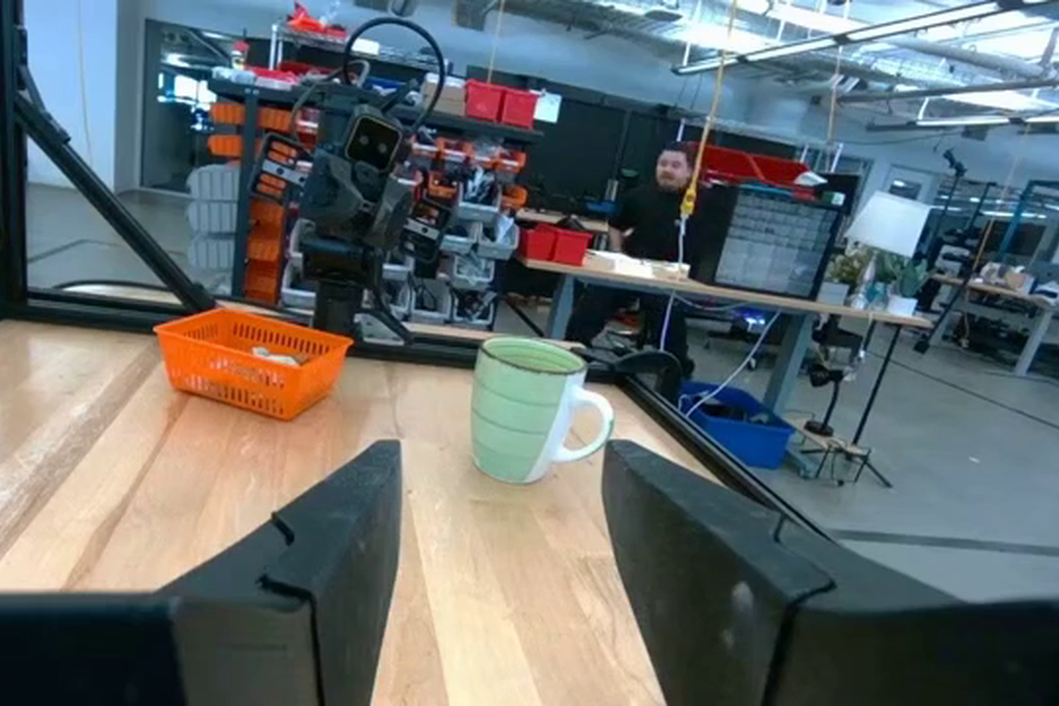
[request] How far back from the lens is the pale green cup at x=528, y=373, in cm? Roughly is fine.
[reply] 47 cm
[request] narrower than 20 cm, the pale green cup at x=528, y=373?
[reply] yep
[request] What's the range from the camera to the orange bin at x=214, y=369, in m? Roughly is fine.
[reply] 0.55 m
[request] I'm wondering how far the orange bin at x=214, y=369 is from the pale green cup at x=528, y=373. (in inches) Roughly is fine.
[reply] 11 in
